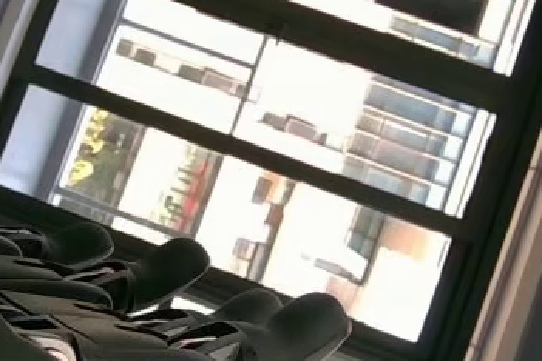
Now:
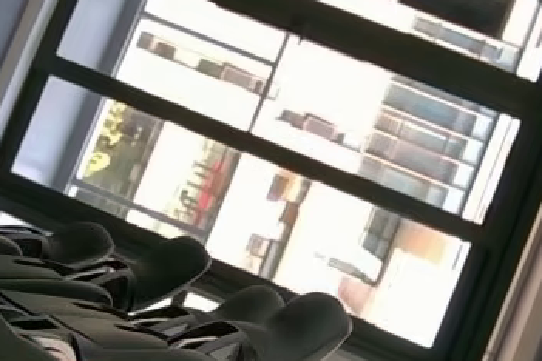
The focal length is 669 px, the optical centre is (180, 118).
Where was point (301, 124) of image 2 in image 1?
[283, 126]
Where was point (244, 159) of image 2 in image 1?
[227, 163]
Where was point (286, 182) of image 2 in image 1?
[270, 185]
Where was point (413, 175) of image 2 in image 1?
[395, 173]
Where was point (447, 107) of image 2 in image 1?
[426, 105]
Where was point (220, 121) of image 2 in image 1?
[202, 124]
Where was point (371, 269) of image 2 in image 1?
[356, 268]
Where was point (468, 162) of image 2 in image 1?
[449, 159]
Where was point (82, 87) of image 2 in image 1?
[62, 95]
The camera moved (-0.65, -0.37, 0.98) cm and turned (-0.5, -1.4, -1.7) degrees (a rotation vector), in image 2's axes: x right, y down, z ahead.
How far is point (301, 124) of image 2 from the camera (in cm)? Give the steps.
In image 1: (283, 126)
Lens distortion: small
With the camera's turn undone = (283, 126) rotated by (0.5, 1.4, 1.7) degrees = (300, 123)
Parallax in x = 300 − 301 = -1 px, too small to triangulate
Estimated depth ≈ 258.8 cm
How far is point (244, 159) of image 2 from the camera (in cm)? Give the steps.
In image 1: (227, 163)
Lens distortion: small
With the camera's turn undone = (227, 163) rotated by (0.5, 1.4, 1.7) degrees = (242, 159)
Parallax in x = 242 − 244 = -2 px, too small to triangulate
Estimated depth ≈ 256.3 cm
